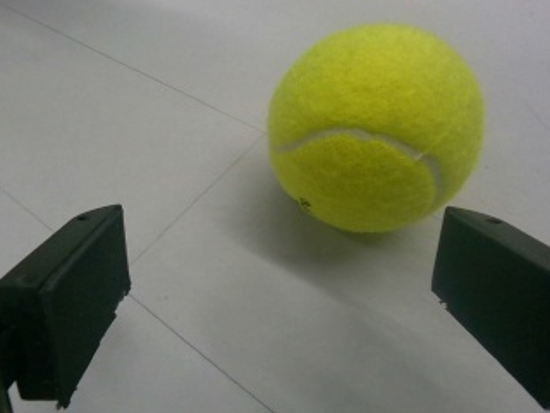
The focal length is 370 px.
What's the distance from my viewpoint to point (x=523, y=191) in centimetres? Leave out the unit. 16.2
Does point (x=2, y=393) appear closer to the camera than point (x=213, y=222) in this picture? Yes
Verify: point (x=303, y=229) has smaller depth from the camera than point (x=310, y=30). Yes
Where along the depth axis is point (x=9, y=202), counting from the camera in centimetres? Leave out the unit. 14.5
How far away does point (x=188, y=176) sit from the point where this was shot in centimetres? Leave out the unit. 15.7
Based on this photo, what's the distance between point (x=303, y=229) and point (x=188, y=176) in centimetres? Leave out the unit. 5.4
